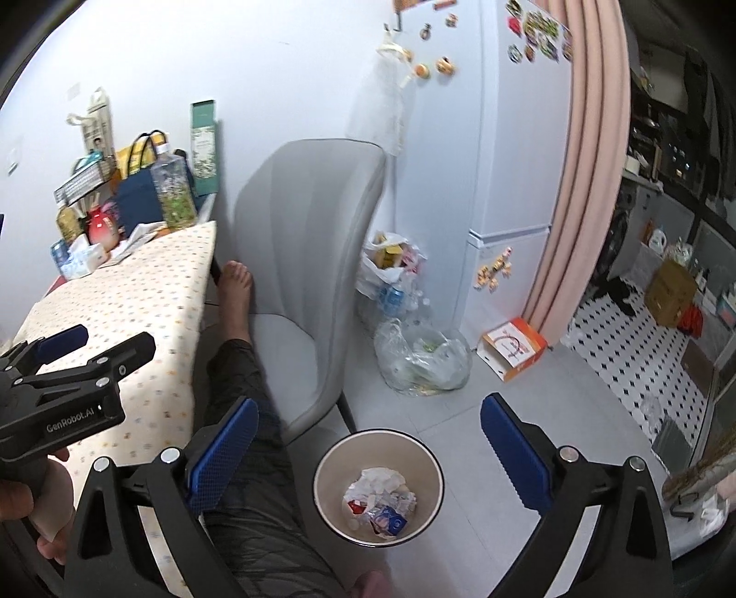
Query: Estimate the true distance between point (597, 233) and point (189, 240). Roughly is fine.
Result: roughly 129 cm
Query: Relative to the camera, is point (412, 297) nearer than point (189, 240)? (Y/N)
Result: N
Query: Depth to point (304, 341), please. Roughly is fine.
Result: roughly 71 cm
